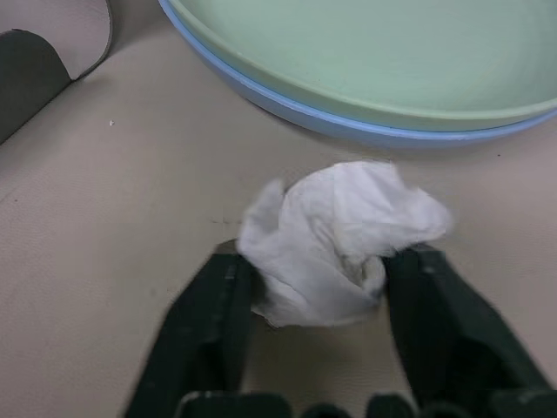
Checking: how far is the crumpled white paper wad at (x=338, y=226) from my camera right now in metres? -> The crumpled white paper wad at (x=338, y=226) sits about 0.084 m away.
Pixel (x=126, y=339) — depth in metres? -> I'd say 0.097 m.
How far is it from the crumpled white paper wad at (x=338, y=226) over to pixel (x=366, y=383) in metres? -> The distance is about 0.043 m.
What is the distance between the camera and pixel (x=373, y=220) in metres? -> Maybe 0.083 m.
